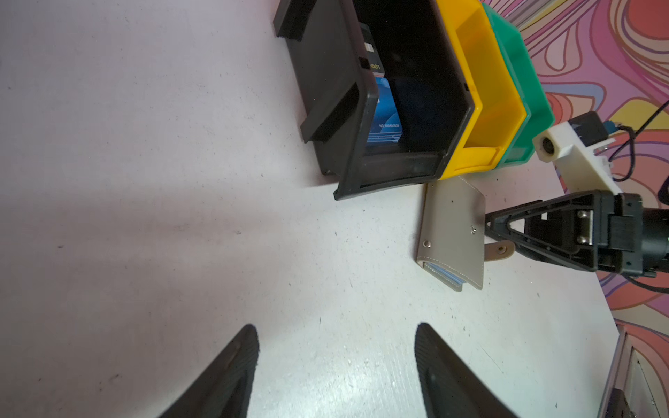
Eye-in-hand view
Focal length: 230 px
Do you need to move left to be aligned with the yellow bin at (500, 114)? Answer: No
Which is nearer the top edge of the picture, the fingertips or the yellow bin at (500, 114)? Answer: The yellow bin at (500, 114) is closer to the top edge than the fingertips.
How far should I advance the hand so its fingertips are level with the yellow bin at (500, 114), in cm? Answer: Something like 22.8 centimetres.
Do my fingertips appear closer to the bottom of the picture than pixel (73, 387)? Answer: No.
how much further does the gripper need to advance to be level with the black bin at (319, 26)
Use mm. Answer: It's 132 millimetres.
